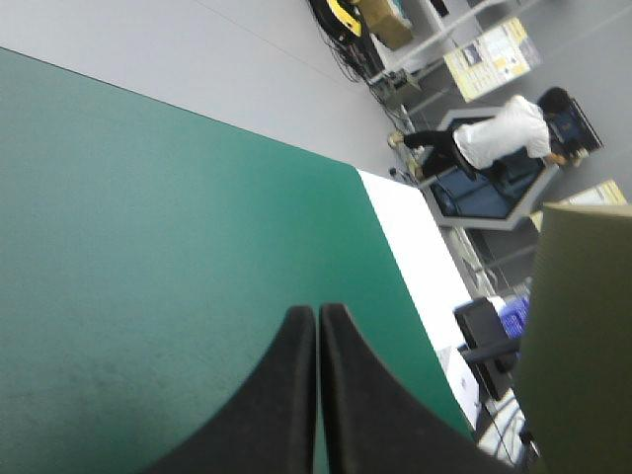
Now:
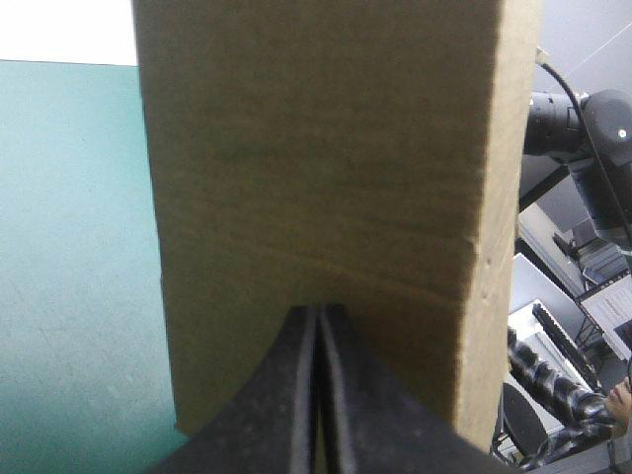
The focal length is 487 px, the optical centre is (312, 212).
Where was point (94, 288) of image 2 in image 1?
hidden
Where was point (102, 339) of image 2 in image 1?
hidden
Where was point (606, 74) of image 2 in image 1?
out of view
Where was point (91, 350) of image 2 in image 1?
hidden
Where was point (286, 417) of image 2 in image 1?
on the gripper
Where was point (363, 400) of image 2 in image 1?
on the gripper
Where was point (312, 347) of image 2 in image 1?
on the gripper
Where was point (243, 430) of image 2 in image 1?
on the gripper
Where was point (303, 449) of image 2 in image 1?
on the gripper
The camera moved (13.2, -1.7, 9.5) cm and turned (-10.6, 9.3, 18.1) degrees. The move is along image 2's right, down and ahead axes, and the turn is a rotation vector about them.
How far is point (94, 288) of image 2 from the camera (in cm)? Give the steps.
Same point in image 1: hidden, so can't triangulate
Depth by eye: about 50.9 cm
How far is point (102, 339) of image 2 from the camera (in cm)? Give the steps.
Same point in image 1: hidden, so can't triangulate
Depth by eye: about 47.7 cm
